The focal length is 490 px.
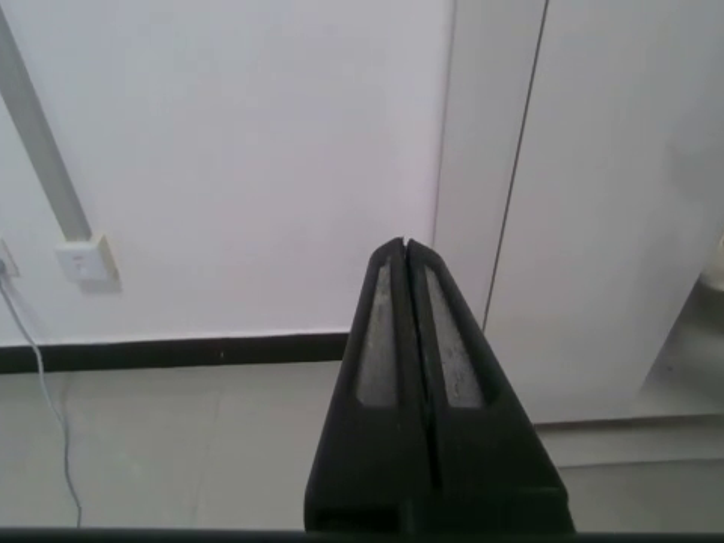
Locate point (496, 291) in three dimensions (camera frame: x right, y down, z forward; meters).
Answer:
(0.130, 0.020, 0.480)

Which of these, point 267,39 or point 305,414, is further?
point 305,414

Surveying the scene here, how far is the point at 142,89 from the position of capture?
1.920 feet

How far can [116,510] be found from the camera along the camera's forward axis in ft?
2.248

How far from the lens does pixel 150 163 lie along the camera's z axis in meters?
0.640

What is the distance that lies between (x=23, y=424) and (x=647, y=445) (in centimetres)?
96.4

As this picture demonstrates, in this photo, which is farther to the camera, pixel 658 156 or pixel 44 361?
pixel 44 361

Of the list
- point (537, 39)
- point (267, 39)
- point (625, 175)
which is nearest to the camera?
point (537, 39)

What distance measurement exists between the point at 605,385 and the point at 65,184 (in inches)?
28.62

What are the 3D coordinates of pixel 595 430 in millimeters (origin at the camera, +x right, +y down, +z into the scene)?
(342, 235, 723)

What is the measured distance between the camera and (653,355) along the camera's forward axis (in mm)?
575

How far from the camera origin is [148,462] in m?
0.738

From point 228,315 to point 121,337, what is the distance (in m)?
0.183

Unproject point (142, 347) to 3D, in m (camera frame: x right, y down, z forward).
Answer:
(-0.365, 0.126, 0.819)

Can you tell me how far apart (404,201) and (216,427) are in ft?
1.498

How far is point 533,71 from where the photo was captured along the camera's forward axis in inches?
13.96

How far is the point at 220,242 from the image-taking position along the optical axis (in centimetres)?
71.9

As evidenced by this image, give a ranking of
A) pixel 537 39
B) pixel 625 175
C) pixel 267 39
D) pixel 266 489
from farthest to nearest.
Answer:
pixel 266 489
pixel 267 39
pixel 625 175
pixel 537 39

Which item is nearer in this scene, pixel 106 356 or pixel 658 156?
pixel 658 156

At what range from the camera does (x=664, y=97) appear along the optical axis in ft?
1.240

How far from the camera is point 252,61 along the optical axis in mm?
576

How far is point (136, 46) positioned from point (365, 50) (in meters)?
0.258

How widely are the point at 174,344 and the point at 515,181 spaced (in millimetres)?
632
